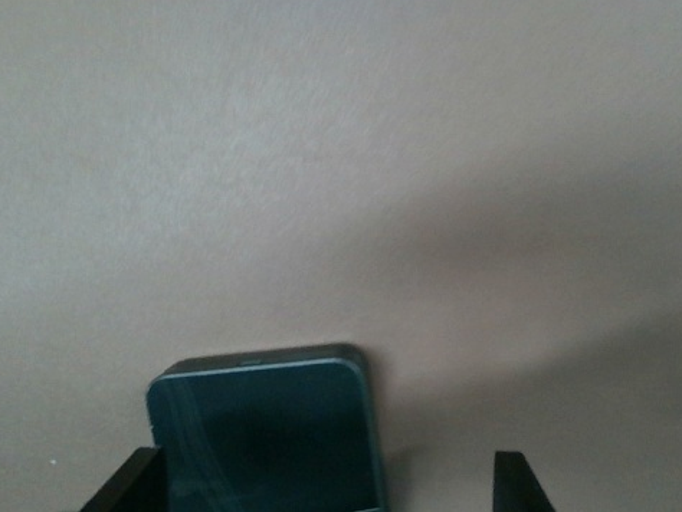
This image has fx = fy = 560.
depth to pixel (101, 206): 19 cm
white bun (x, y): white bun not visible
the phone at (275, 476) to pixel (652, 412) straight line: 12 cm
